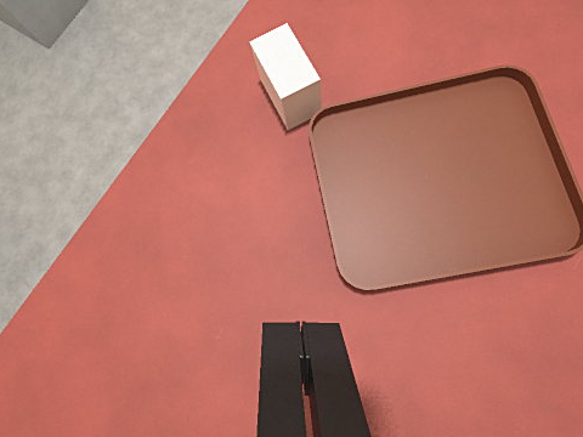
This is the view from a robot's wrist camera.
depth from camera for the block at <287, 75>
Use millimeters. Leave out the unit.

247

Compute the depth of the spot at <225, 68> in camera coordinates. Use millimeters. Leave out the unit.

303

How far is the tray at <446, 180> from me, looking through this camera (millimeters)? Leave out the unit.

261

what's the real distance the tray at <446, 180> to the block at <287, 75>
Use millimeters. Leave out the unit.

125

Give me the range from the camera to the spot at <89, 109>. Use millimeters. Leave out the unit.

1336

